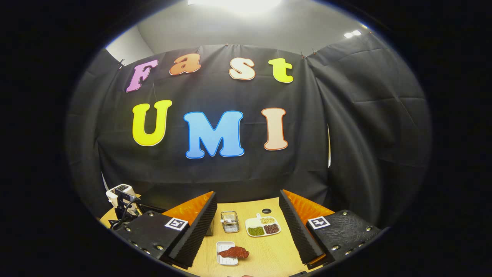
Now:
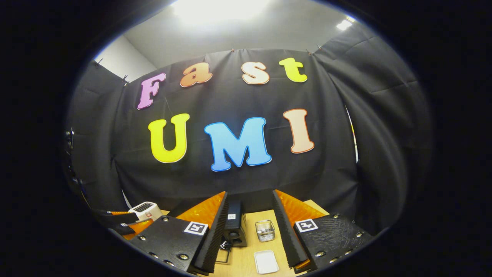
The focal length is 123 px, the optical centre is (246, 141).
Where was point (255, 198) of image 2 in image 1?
[224, 188]
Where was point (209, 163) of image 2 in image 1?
[184, 150]
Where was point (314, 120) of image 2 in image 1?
[292, 121]
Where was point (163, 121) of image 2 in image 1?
[147, 105]
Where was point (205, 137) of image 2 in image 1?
[183, 124]
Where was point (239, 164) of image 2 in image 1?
[212, 154]
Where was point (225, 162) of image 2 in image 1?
[200, 150]
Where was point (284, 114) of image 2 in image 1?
[262, 111]
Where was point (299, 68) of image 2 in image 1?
[287, 69]
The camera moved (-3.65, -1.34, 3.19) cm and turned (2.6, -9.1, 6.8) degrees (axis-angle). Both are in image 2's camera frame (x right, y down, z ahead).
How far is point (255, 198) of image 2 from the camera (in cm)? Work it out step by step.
In image 1: (224, 188)
Lens distortion: too large to triangulate
Depth by eye ≈ 66.7 cm
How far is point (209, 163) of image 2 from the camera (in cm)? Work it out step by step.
In image 1: (184, 150)
Lens distortion: too large to triangulate
Depth by eye ≈ 67.5 cm
